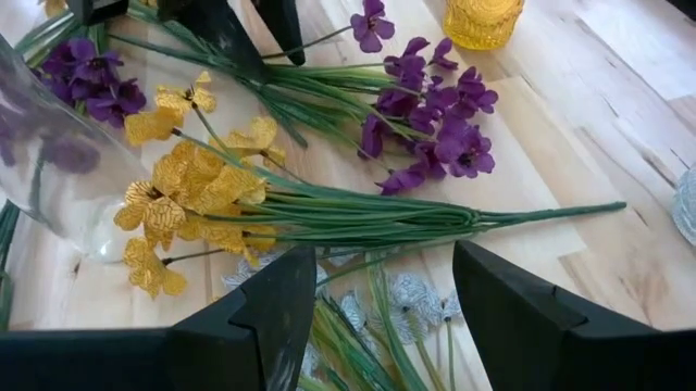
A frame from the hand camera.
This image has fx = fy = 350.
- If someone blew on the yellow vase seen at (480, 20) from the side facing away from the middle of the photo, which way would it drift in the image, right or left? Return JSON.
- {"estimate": "left"}
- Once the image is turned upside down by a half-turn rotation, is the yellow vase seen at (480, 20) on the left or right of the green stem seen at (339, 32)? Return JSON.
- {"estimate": "left"}
